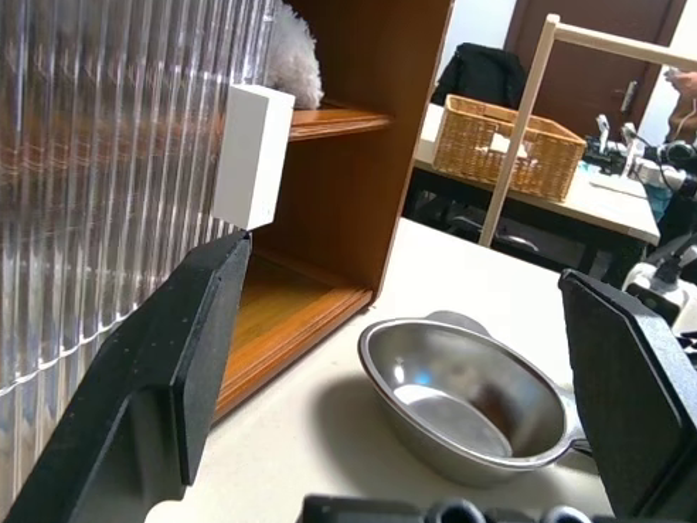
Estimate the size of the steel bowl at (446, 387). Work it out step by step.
Physical size ≈ 14.0 cm
Opposite edges: (371, 326), (543, 465)
Apparent size = √((543 − 371)² + (465 − 326)²) = 221 px
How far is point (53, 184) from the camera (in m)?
0.168
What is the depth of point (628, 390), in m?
0.085
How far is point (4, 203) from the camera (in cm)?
15.6
